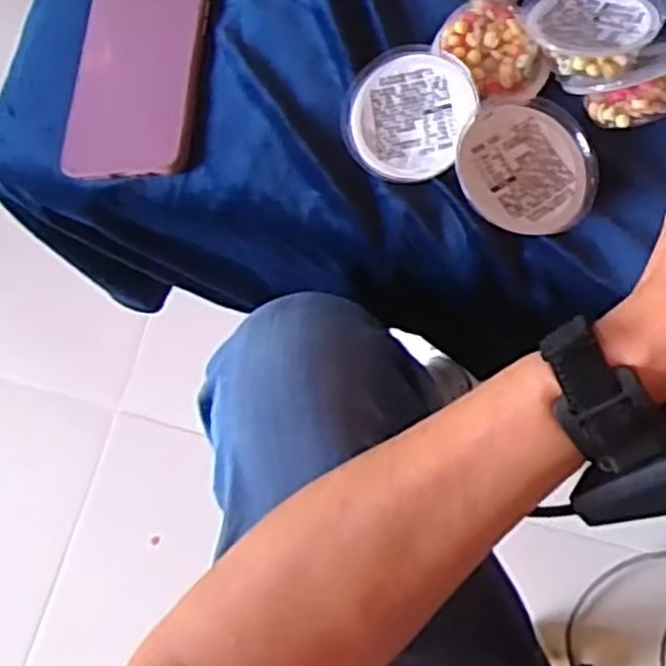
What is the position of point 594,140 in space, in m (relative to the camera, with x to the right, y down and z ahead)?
(0.134, -0.099, 0.378)

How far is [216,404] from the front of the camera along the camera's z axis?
16.25 inches

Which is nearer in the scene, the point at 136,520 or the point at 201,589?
the point at 201,589

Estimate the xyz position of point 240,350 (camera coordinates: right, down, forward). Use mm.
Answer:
(-43, 4, 407)

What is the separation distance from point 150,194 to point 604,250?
0.262 metres

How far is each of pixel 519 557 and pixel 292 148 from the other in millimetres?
539

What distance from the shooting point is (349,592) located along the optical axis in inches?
13.39

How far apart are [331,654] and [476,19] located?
0.996 ft

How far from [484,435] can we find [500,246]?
0.116m

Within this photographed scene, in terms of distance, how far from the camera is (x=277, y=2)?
454 mm

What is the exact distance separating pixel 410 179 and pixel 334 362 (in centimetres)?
9.8

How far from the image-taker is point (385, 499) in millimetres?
337

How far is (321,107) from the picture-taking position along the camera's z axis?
43.3 cm

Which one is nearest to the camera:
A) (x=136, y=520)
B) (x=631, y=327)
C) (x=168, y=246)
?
(x=631, y=327)

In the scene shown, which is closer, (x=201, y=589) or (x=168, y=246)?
(x=201, y=589)

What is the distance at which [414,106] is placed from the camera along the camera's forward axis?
15.81 inches

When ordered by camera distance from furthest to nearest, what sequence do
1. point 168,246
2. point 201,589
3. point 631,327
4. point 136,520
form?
point 136,520
point 168,246
point 201,589
point 631,327

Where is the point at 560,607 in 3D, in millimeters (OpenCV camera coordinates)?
(228, 257, 819)

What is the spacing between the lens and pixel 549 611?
0.823 metres

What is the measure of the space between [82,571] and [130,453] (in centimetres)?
12.5

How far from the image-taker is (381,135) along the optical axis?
0.405 metres

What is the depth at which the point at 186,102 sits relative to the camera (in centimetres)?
45.9
